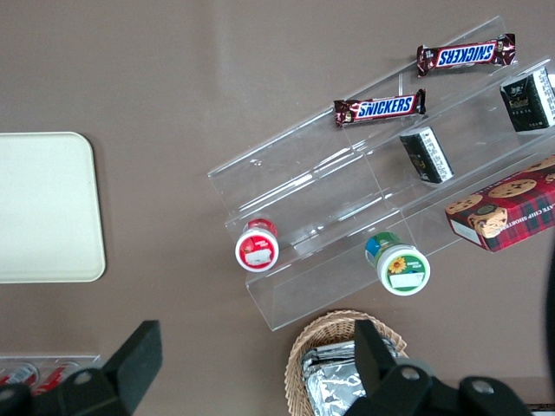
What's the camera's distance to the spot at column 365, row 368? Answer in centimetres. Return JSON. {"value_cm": 12.2}
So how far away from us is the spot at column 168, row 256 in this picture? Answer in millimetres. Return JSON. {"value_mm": 602}
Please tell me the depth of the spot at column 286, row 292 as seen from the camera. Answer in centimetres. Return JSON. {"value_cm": 52.3}
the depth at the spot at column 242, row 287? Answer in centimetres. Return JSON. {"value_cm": 61.2}
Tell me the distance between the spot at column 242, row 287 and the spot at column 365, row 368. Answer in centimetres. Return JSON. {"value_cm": 50.8}
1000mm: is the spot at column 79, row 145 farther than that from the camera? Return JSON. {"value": false}
